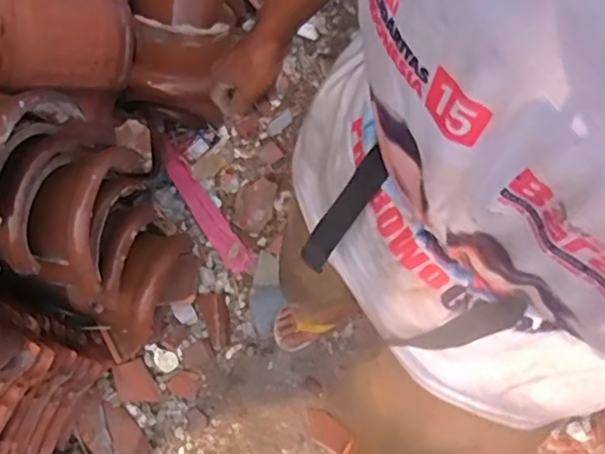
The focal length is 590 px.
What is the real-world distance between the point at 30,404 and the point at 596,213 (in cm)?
97.3

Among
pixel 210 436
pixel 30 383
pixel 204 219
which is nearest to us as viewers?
pixel 30 383

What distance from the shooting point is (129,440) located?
1.13m

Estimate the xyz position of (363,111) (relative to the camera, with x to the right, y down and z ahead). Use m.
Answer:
(0.046, -0.093, 0.479)

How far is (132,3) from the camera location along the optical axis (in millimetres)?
1186

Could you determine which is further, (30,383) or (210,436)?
(210,436)

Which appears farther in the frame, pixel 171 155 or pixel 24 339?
pixel 171 155

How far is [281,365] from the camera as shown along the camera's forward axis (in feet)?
4.00

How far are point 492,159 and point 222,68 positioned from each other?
457 millimetres

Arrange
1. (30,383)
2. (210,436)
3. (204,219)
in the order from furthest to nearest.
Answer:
(204,219), (210,436), (30,383)

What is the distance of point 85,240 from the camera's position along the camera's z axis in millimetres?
890

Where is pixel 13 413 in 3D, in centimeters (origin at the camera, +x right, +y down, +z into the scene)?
(-46.4, 29.8, 91.3)

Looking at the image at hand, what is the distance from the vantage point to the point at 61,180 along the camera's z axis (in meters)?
0.91

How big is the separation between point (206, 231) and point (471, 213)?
3.391 feet

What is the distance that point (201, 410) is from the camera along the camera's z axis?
1.17 meters

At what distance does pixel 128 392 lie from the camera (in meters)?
1.16

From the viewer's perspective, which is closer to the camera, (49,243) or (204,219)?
(49,243)

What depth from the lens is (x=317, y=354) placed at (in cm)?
123.7

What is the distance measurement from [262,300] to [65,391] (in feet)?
1.39

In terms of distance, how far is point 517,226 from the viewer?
28.5 centimetres

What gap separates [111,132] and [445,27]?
3.626 feet

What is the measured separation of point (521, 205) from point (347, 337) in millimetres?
1019

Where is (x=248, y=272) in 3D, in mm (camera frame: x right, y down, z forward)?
(-121, 95, 1280)
